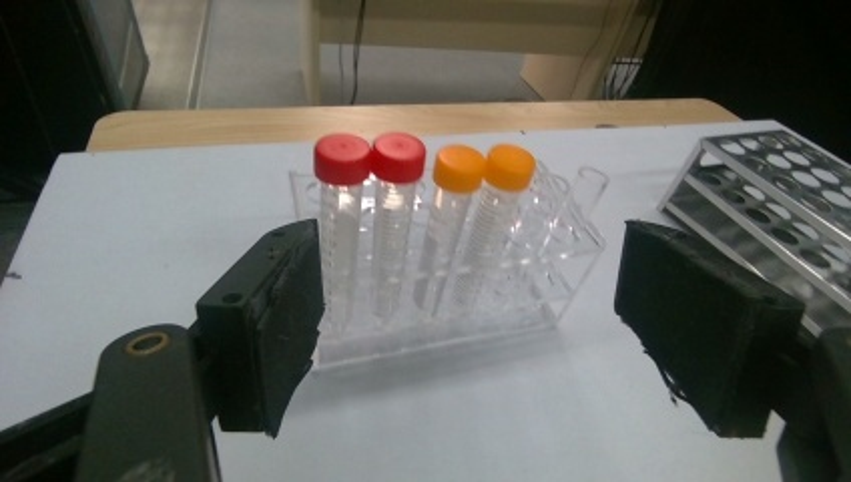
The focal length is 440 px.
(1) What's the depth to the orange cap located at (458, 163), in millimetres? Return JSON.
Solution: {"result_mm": 173}
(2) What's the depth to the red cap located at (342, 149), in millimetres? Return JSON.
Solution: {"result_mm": 157}
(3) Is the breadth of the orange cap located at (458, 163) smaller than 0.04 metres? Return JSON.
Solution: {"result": true}
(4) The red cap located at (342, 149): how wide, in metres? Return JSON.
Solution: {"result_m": 0.019}
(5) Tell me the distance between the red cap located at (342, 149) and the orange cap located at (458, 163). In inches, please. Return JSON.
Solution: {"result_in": 1.8}
